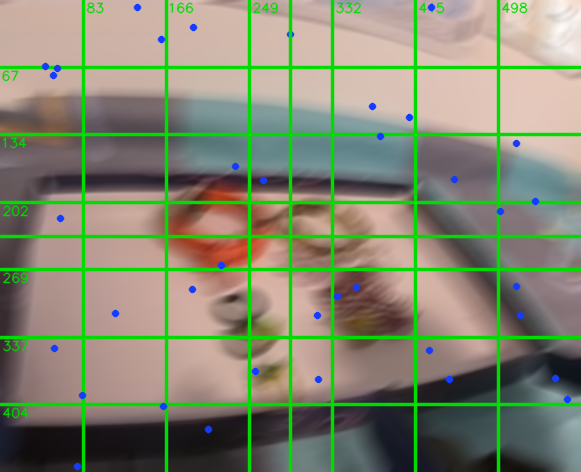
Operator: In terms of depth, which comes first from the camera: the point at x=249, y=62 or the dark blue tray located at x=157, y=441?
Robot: The dark blue tray located at x=157, y=441.
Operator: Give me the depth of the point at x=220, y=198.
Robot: Roughly 30.1 cm.
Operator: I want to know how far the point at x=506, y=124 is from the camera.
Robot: Roughly 52.4 cm.
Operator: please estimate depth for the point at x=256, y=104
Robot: Roughly 40.3 cm.
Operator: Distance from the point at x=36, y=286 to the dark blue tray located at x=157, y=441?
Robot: Roughly 12.0 cm.
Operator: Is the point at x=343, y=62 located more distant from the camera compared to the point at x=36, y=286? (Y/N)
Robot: Y.
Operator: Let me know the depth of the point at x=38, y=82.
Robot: Roughly 32.5 cm.
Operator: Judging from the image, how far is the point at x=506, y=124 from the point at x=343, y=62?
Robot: Roughly 26.4 cm.
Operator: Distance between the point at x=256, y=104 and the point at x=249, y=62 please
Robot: Roughly 4.1 cm.
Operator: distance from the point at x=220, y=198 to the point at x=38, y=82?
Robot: Roughly 20.6 cm.
